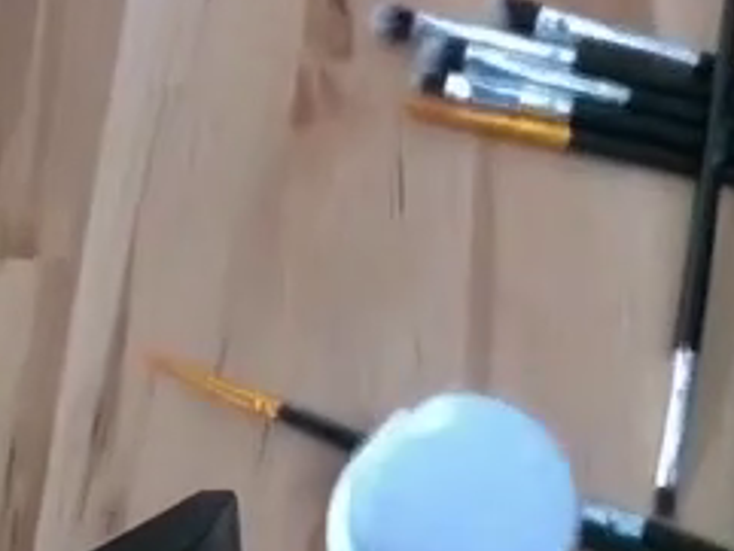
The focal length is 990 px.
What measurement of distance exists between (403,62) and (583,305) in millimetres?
75

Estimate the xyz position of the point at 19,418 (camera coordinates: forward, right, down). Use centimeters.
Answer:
(21.6, -7.5, 3.1)

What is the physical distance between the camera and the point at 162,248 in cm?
23.1

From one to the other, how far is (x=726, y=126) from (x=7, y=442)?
17.6cm

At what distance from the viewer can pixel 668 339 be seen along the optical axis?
220mm

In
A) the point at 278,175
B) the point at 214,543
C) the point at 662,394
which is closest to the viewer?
the point at 214,543

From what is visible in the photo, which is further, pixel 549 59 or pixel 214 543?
pixel 549 59

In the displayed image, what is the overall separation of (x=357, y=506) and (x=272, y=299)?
0.389ft

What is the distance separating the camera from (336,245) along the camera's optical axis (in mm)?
230

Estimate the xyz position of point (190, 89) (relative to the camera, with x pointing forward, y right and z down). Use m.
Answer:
(0.247, -0.042, -0.044)

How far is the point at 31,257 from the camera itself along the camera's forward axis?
231 mm

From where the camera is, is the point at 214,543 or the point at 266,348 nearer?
the point at 214,543

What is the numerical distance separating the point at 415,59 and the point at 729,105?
2.98 inches

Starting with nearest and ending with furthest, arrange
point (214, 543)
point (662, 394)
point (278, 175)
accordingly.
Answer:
point (214, 543) → point (662, 394) → point (278, 175)

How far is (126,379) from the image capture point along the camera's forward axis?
0.22 meters

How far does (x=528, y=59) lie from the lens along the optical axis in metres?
0.24

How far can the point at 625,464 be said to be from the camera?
20.9 centimetres

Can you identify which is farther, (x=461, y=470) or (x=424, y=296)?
(x=424, y=296)

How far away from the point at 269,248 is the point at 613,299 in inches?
3.14

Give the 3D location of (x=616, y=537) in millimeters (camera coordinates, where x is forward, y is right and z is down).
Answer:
(199, 52, 55)

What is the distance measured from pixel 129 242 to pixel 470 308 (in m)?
0.08

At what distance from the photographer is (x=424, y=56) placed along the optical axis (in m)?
0.25

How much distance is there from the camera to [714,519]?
204 mm
